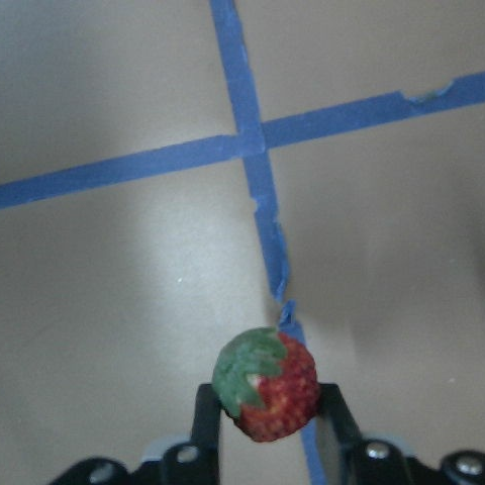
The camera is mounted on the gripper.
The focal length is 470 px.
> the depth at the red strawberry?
132 mm.
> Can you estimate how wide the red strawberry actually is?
30 mm.
